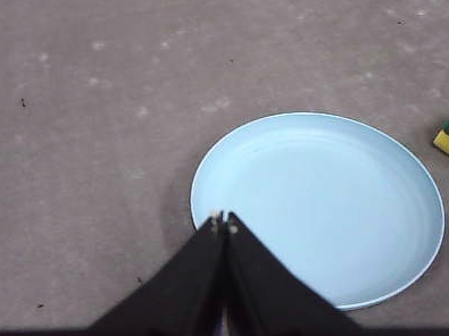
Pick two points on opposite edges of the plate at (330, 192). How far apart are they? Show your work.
True size ≈ 19.7 cm
Edge pixels: (220, 140), (431, 261)
Size in the image = √((431 − 220)² + (261 − 140)²) = 243 px
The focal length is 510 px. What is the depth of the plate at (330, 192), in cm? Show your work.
Depth = focal length × true size / size in the image = 510 × 19.7 / 243 = 41.3 cm
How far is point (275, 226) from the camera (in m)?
0.42
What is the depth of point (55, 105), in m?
0.55
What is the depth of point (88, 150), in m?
0.50
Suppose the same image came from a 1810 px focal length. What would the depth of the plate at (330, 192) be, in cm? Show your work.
Depth = focal length × true size / size in the image = 1810 × 19.7 / 243 = 146.7 cm
